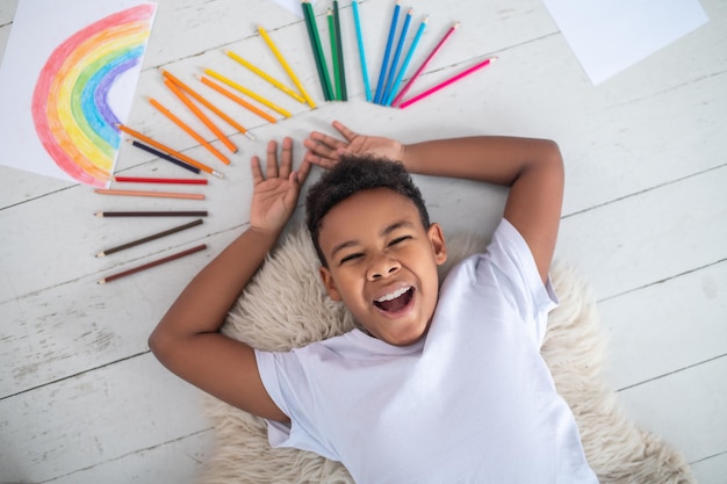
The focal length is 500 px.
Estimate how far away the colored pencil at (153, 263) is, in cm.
101.1
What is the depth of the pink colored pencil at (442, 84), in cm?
102.1
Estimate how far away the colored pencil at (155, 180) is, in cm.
102.7
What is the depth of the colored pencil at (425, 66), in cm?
103.1
